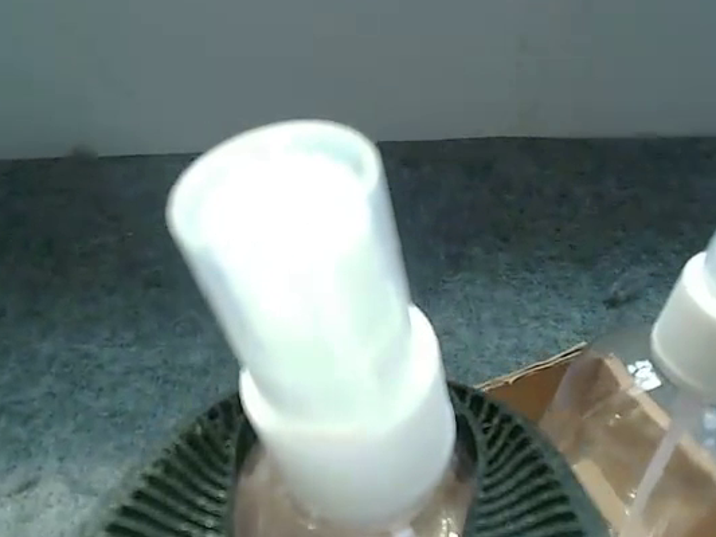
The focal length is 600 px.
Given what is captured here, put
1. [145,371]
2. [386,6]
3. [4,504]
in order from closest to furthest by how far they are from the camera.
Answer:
[4,504] → [145,371] → [386,6]

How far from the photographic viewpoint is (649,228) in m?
0.30

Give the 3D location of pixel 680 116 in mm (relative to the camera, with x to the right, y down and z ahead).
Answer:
(188, -89, 351)

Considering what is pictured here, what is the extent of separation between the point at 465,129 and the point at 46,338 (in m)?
0.23

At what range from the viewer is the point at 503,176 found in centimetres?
32.2

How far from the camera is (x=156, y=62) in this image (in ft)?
0.93

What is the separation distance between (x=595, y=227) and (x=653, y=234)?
28 millimetres

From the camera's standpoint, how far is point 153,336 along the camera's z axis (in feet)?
0.78

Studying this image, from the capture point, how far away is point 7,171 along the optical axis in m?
0.30

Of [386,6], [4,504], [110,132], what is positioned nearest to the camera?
[4,504]

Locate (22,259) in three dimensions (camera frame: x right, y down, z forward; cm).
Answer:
(-14.2, -0.4, 26.0)

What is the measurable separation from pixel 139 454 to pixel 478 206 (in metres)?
0.19

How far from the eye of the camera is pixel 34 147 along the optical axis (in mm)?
304

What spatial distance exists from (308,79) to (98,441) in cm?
19.0

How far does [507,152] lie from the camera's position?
337mm

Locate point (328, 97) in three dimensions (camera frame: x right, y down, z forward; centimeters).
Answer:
(-1.5, -8.7, 31.0)

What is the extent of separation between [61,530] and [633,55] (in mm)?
332

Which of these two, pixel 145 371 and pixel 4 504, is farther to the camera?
pixel 145 371

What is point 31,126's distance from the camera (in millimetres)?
296

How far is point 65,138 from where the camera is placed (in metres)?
0.30

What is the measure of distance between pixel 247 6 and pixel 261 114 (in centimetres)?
5.5

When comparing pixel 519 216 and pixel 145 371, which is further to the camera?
pixel 519 216
